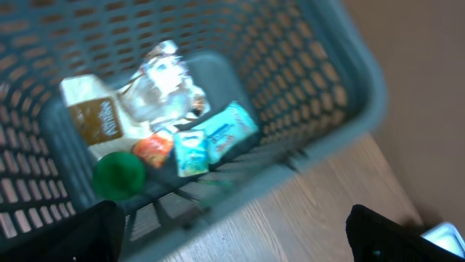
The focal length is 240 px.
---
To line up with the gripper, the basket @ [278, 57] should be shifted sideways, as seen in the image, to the left.
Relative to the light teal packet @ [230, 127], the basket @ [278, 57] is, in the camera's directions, 79 mm to the right, 109 mm up and 73 mm back.
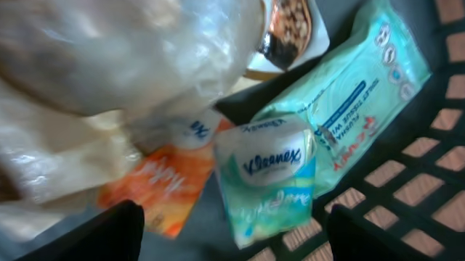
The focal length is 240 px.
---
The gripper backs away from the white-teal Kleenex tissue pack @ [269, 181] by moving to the left.
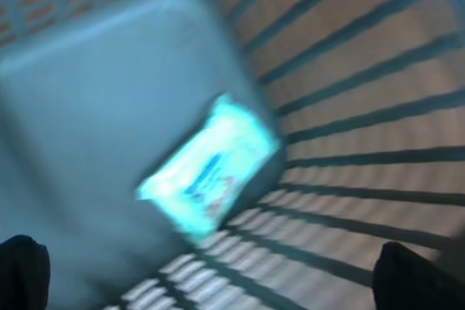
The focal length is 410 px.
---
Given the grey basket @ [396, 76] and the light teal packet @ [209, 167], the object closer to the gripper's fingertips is the grey basket.
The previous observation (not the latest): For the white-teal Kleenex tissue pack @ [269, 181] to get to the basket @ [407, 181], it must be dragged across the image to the right.
